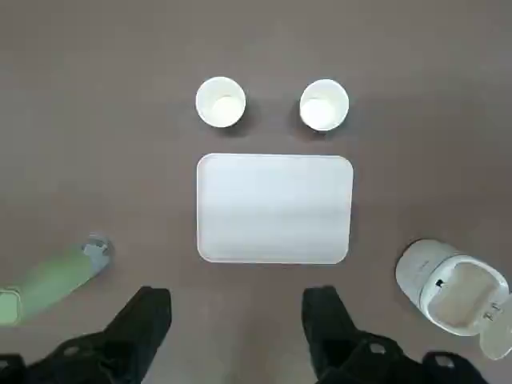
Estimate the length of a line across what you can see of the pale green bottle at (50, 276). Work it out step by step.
Real span: about 6.5 cm
Endpoints: (43, 263), (63, 298)
Span in pixels = sqrt((63 - 43)^2 + (298 - 263)^2) = 40 px
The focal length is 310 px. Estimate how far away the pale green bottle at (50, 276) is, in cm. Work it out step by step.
Distance = focal length * real span / span in pixels = 310 * 6.5 / 40 = 50.4 cm
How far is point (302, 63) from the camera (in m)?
0.584
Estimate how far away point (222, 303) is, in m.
0.647
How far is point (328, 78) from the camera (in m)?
0.587
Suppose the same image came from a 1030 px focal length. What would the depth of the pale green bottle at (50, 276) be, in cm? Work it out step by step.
Distance = focal length * real span / span in pixels = 1030 * 6.5 / 40 = 167.4 cm
